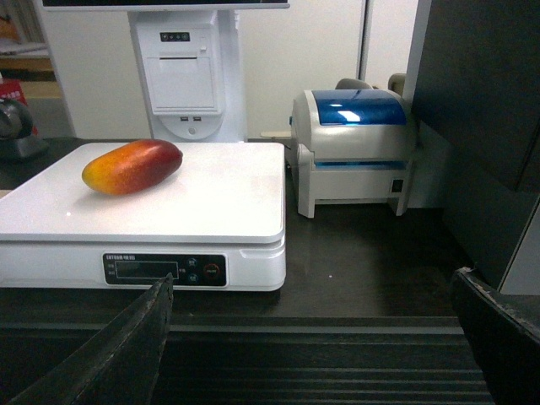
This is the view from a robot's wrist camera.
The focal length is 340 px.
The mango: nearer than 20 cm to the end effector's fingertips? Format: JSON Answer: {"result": false}
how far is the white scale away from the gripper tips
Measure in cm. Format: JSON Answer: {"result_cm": 35.4}
